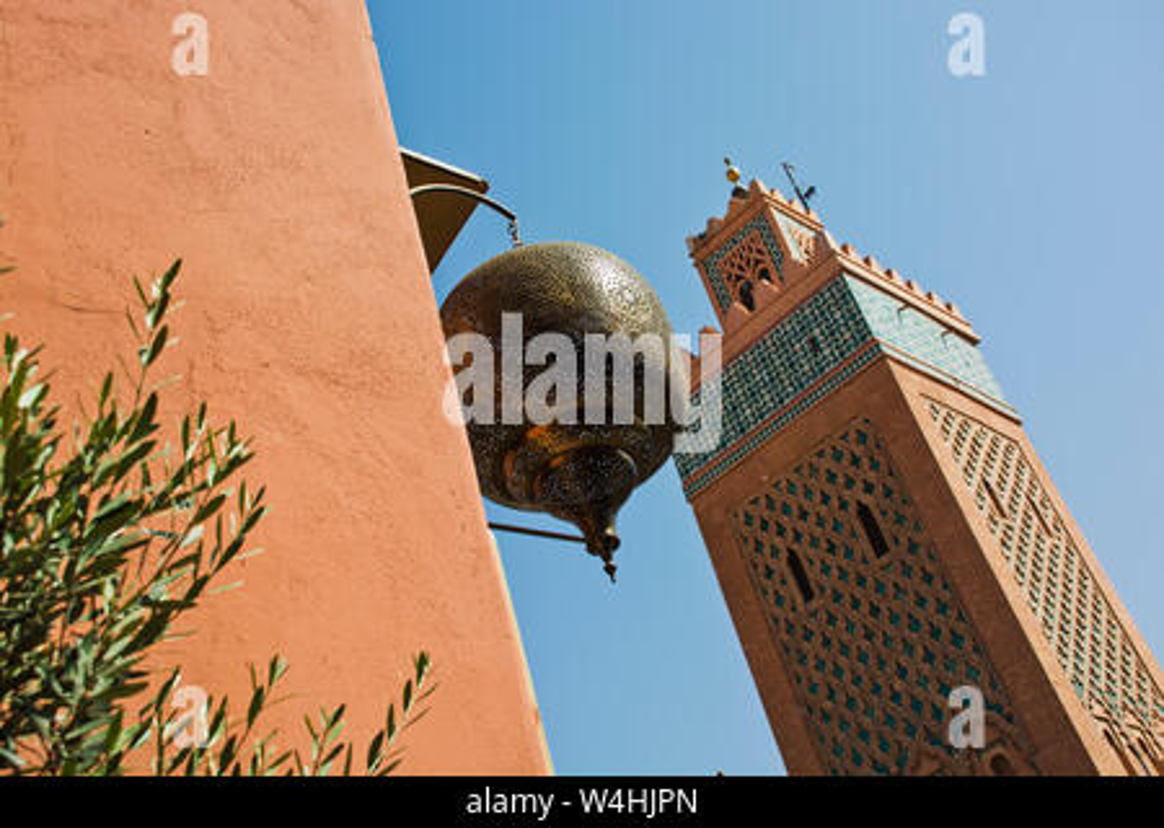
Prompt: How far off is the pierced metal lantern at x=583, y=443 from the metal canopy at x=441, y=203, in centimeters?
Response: 102.2 centimeters

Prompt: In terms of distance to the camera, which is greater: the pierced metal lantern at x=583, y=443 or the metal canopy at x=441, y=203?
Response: the metal canopy

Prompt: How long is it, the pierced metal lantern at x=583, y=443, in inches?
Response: 33.7 inches

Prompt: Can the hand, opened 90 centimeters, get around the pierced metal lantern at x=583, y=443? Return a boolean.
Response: true

